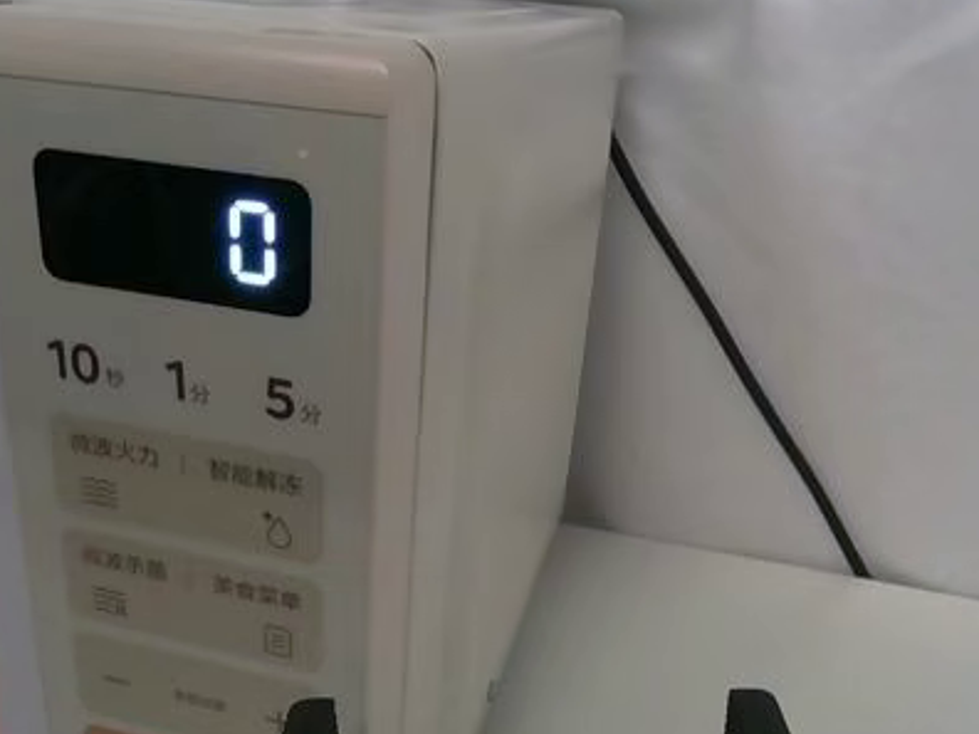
1. Hey, how wide's the panel display, in cm? Return JSON.
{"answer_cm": 2}
